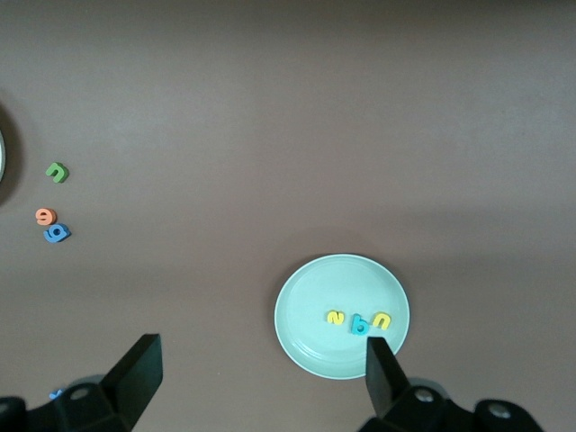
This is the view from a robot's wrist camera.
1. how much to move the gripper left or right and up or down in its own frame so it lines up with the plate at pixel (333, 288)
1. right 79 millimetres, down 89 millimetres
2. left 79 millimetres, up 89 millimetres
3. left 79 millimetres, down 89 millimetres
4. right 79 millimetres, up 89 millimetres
1
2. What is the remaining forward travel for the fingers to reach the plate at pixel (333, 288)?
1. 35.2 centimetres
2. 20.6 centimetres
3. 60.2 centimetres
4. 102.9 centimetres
1
